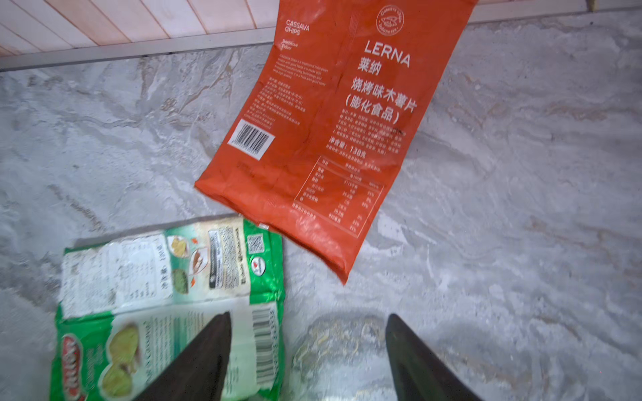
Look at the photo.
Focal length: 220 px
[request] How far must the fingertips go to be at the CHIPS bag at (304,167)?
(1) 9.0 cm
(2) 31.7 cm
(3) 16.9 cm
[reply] 3
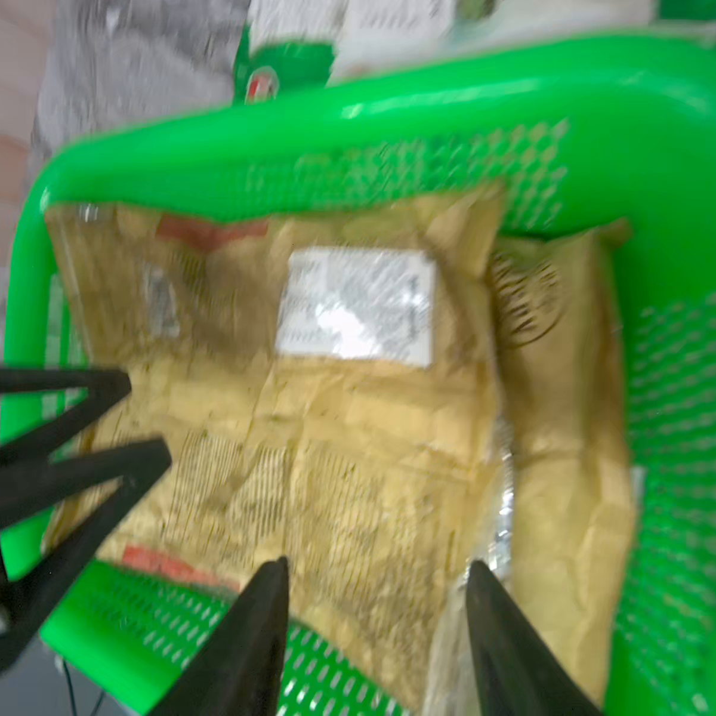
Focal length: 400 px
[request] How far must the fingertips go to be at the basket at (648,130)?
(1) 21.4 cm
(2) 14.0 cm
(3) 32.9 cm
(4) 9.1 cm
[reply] 2
